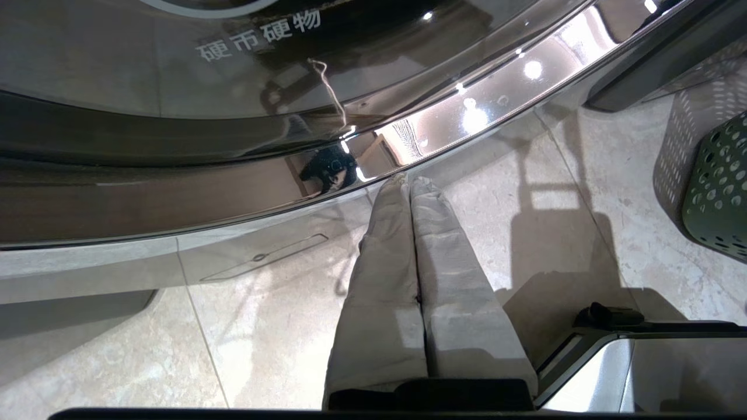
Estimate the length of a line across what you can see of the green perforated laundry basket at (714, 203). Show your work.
Actual size ≈ 19.8 cm
Opposite edges: (714, 128), (714, 248)
Apparent size = 248 - 128 = 120 px
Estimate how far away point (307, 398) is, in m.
0.600
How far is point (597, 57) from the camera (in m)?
0.239
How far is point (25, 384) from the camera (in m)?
0.612
